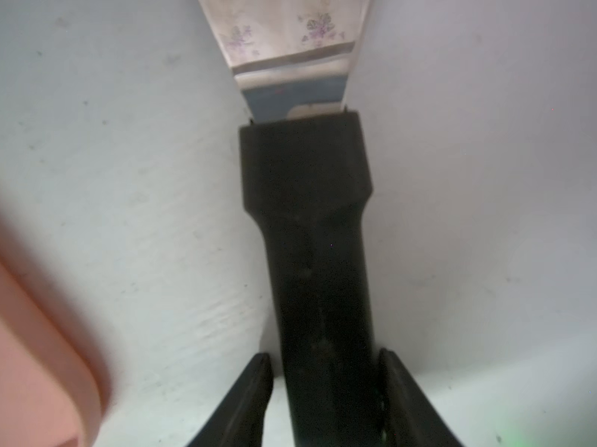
Operator: From where this photo was taken, how far away is pixel (x=113, y=258)? (in millimeters) Answer in a sentence.
Robot: The picture puts pixel (x=113, y=258) at a depth of 84mm.
Operator: Distance of pixel (x=128, y=229) from camera < 39mm?
Robot: No
Operator: Taking 200mm as the threshold, is pixel (x=142, y=236) beyond it from the camera?
Robot: No
Operator: How far from the camera would you say pixel (x=235, y=45) is? (in millimeters) Answer in a sentence.
Robot: The estimated depth of pixel (x=235, y=45) from the camera is 65mm.
Operator: How far from the camera would you say pixel (x=130, y=17) is? (in millimeters) Answer in a sentence.
Robot: In camera coordinates, pixel (x=130, y=17) has a depth of 68mm.
Operator: I need to know which is nearer the camera, pixel (x=323, y=50) or pixel (x=204, y=352). Answer in a sentence.
Robot: Out of pixel (x=323, y=50) and pixel (x=204, y=352), closest to the camera is pixel (x=323, y=50).
Operator: Measure how far pixel (x=130, y=17) and pixel (x=128, y=229) are from each other. (in millimeters) Answer in a sentence.
Robot: As the crow flies, pixel (x=130, y=17) to pixel (x=128, y=229) is 54mm.
Operator: What is the Euclidean distance between pixel (x=142, y=236) and pixel (x=113, y=258)? (in millimeters) Answer in a sentence.
Robot: The straight-line distance between pixel (x=142, y=236) and pixel (x=113, y=258) is 12mm.
